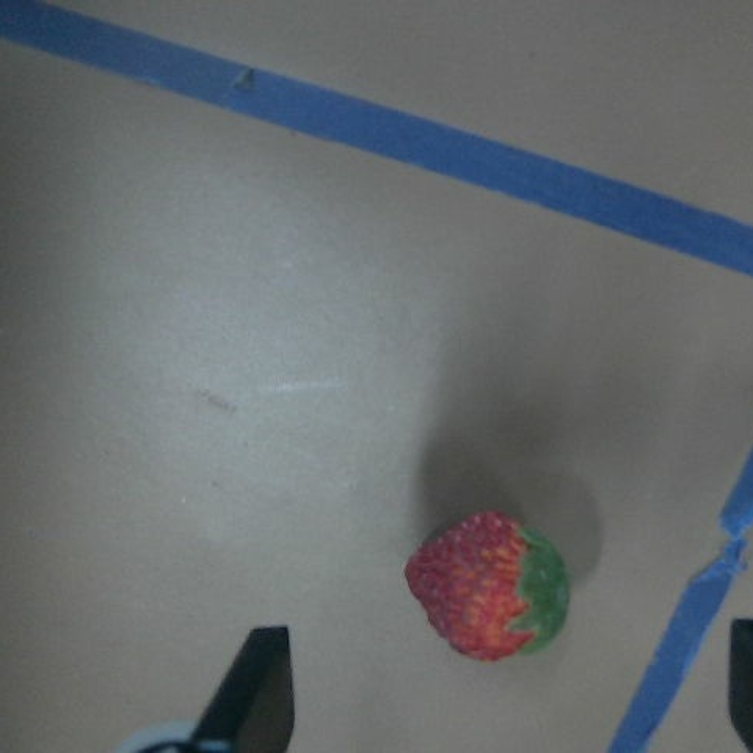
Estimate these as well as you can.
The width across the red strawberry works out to 0.032 m.
